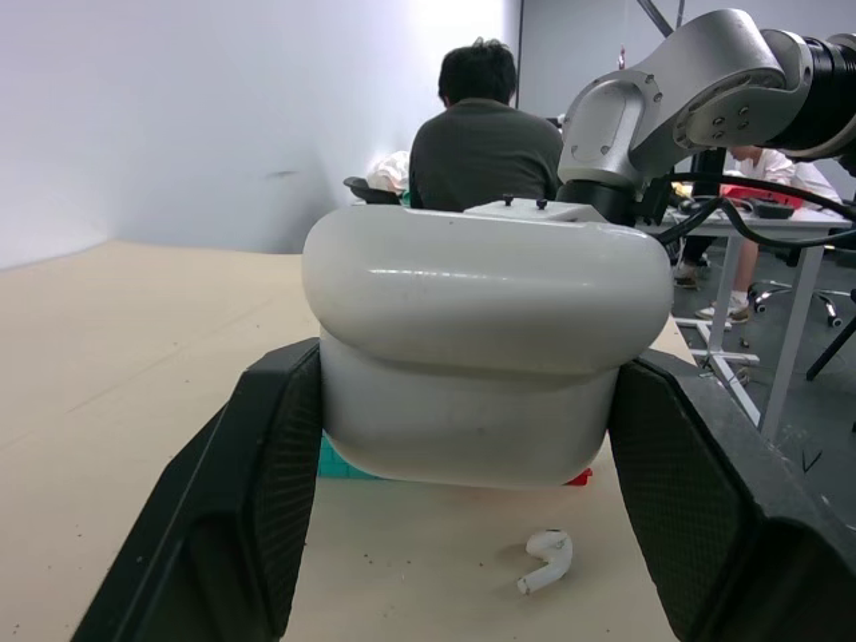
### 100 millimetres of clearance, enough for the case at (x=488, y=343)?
yes

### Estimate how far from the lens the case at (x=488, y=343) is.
7.5 centimetres

